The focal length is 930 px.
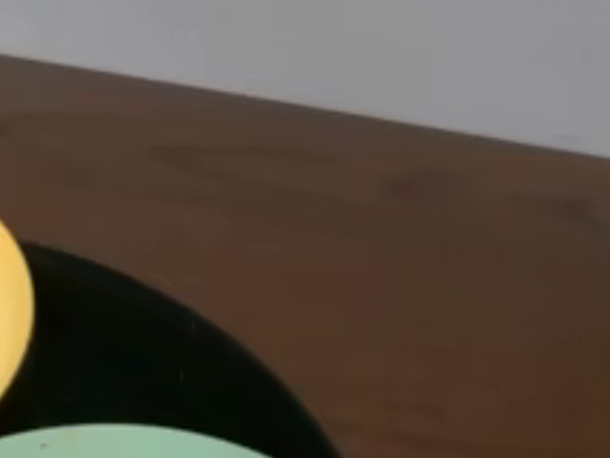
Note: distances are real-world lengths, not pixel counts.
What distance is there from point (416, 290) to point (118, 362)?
0.157 m

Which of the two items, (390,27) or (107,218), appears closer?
(107,218)

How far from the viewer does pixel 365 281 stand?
451 millimetres

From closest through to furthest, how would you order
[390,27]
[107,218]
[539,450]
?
[539,450], [107,218], [390,27]

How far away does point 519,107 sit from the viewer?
0.606 m

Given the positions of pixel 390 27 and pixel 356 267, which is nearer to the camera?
pixel 356 267

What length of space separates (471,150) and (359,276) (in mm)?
176

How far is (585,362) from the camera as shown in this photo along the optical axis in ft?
1.402

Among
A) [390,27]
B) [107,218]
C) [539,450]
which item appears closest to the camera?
[539,450]

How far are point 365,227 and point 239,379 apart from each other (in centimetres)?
16.1

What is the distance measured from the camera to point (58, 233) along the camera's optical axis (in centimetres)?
44.2

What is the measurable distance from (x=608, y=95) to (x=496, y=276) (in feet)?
0.605

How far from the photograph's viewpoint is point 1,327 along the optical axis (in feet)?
1.105

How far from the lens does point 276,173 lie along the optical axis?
533mm

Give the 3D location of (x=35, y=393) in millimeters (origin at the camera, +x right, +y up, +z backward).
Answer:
(-101, -62, -339)

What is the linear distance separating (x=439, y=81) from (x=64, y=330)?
0.322 metres

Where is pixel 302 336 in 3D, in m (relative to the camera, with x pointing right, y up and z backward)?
(-0.003, -0.046, -0.407)

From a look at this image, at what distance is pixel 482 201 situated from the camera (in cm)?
54.0

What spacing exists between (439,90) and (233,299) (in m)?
0.247

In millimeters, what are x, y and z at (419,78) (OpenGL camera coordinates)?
(69, 94, -602)

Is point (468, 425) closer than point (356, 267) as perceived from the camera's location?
Yes

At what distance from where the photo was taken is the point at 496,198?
546 millimetres

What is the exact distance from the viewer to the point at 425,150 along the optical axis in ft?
1.931
